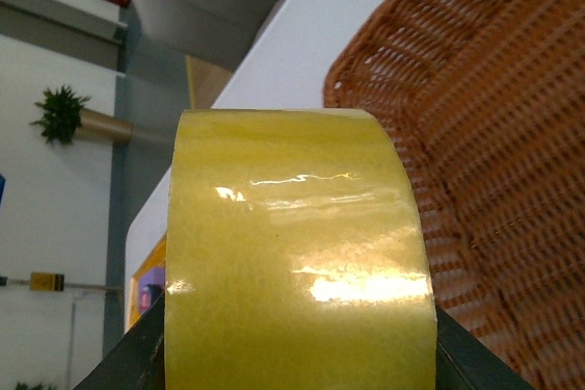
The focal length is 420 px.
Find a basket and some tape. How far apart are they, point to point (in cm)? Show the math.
Basket: at (486, 150), depth ≈ 28.0 cm
Tape: at (300, 283), depth ≈ 7.2 cm
Difference across the image ≈ 15.5 cm
Depth difference = 28.0 - 7.2 = 20.8 cm
Straight-line distance = sqrt(difference across the image^2 + depth difference^2) = sqrt(15.5^2 + 20.8^2) = 25.9 cm
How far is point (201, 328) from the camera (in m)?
0.069
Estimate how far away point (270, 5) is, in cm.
121.6
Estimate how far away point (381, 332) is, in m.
0.071
